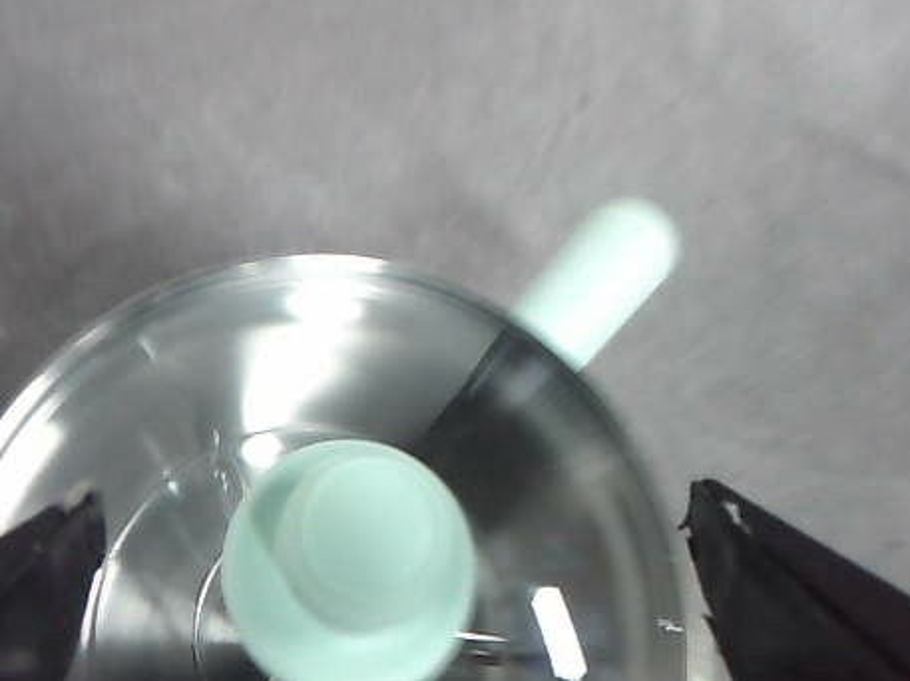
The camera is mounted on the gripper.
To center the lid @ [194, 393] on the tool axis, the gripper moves 5.2 centimeters left and 3.1 centimeters down.
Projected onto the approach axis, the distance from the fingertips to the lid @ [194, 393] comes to 9.9 centimeters.
